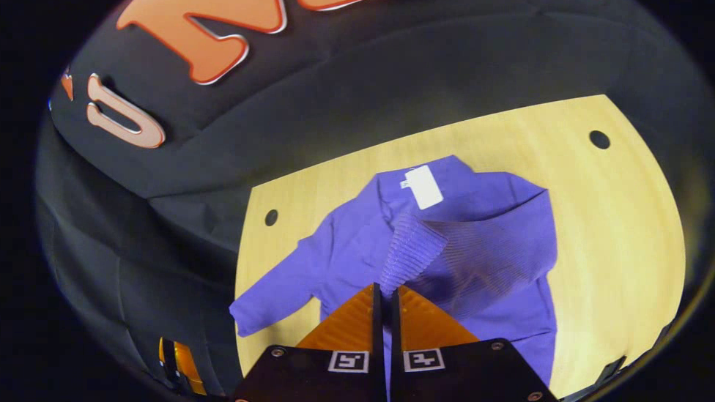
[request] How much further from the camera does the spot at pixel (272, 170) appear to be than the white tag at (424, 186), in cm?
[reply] 17.5 centimetres
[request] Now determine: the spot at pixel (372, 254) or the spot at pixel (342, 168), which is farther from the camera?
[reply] the spot at pixel (342, 168)
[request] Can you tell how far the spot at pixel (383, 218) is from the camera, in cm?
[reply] 44.8 centimetres
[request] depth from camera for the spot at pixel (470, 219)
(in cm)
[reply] 37.6 centimetres
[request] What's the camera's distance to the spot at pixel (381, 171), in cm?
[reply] 52.7 centimetres
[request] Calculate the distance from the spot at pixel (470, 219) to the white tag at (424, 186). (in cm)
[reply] 12.0 centimetres
